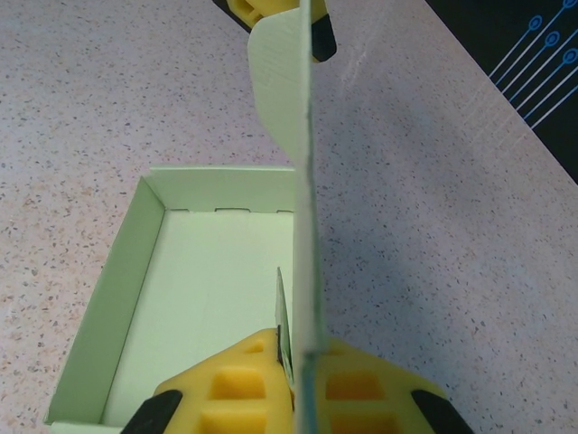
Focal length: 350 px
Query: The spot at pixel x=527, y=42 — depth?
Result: ~48.1 cm
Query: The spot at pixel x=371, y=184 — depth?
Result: ~33.7 cm
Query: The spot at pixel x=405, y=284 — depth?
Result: ~28.4 cm
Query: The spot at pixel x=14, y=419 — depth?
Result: ~17.5 cm
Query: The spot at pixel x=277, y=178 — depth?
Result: ~23.1 cm
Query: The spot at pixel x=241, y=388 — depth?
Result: ~7.1 cm
